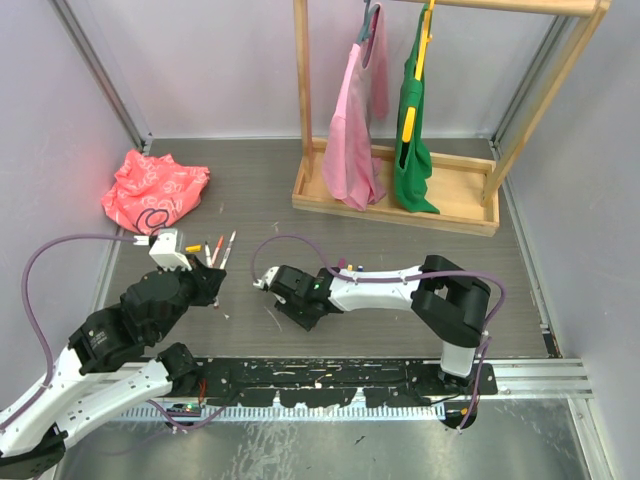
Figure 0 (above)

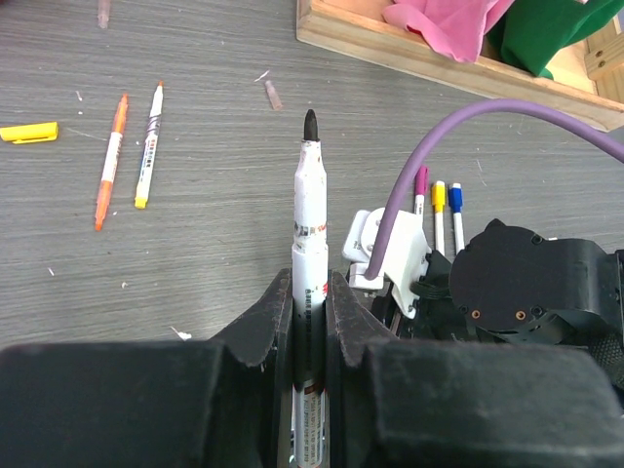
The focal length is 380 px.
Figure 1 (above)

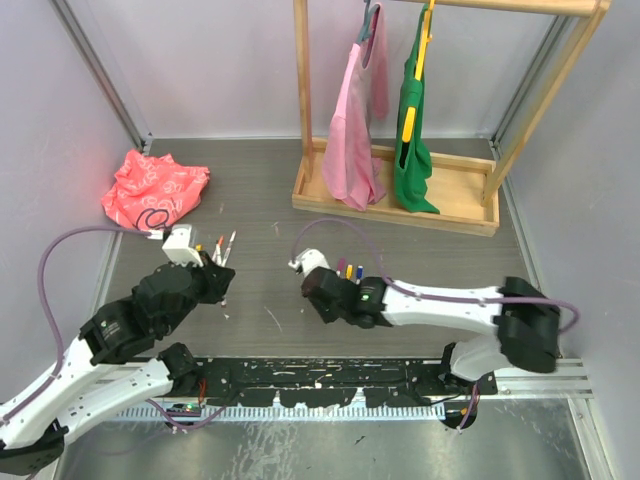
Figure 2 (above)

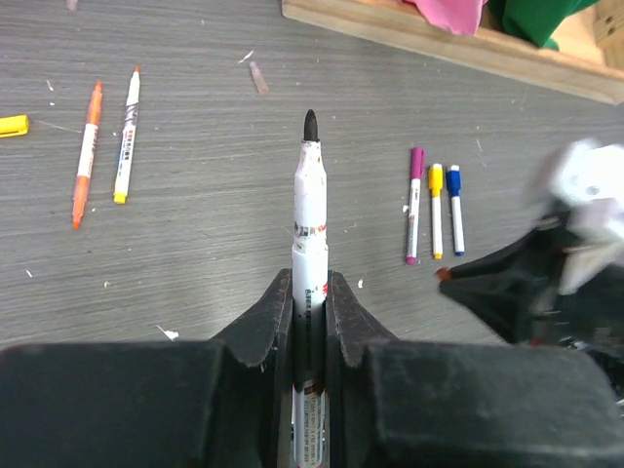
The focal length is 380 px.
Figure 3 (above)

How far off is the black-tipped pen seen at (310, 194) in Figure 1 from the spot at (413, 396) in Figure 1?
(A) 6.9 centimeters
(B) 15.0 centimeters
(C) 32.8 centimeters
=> A
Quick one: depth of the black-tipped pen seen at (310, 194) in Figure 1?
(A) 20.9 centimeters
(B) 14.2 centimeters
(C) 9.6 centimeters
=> C
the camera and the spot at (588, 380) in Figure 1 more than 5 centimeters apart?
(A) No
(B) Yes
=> A
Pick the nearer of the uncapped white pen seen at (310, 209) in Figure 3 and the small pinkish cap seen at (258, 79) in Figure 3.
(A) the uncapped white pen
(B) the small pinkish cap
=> A
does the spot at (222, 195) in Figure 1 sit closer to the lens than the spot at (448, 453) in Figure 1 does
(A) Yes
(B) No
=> B
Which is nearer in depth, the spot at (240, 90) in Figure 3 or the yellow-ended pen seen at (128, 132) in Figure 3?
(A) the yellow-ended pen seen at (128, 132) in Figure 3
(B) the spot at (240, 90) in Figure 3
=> A
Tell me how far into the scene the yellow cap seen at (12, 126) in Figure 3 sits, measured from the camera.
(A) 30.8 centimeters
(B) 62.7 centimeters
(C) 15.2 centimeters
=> A
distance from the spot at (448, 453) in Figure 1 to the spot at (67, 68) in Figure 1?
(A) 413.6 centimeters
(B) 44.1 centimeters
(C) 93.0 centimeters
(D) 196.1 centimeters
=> B
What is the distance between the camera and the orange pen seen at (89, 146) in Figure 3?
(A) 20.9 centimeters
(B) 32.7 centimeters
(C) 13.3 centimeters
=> B
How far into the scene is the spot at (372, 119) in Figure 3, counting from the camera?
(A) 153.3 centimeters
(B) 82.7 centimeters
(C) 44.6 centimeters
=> C
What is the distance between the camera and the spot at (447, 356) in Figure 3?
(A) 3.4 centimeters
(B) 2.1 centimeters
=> A
